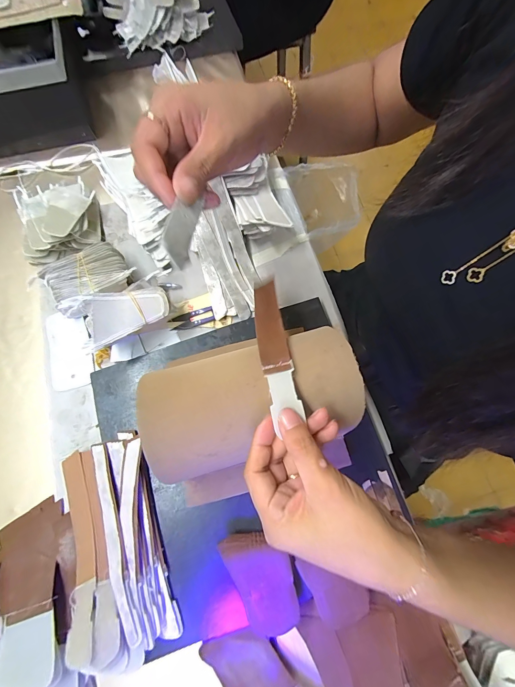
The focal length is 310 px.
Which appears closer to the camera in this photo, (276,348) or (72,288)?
(276,348)

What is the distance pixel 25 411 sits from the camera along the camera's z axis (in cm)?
38.9

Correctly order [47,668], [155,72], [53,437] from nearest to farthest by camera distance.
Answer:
[47,668] < [53,437] < [155,72]

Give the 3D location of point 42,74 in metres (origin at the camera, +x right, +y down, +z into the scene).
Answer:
(-0.287, -0.361, 0.405)

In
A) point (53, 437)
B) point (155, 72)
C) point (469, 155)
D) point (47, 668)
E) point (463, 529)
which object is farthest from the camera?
point (463, 529)

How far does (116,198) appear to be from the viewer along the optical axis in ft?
1.48

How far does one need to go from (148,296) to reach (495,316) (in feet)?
1.07

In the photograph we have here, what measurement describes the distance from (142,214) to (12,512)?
15.41 inches

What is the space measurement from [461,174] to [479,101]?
3.9cm

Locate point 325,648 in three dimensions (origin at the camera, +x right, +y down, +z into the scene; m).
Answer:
(0.068, 0.305, 0.316)

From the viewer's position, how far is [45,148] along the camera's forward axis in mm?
492

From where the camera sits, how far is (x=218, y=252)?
414 millimetres

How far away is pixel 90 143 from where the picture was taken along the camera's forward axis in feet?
1.67

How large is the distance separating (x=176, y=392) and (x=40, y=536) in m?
0.26

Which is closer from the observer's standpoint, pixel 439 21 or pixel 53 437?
pixel 439 21

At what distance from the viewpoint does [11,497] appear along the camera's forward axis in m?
0.36

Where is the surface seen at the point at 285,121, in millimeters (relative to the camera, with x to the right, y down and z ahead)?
(24, -186, 252)

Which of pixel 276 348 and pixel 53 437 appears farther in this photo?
pixel 53 437

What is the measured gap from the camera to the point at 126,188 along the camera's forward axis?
430 mm

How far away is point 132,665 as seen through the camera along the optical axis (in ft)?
0.97

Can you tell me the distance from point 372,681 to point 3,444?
469 millimetres

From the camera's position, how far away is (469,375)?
19.7cm

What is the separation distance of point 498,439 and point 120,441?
35.1cm
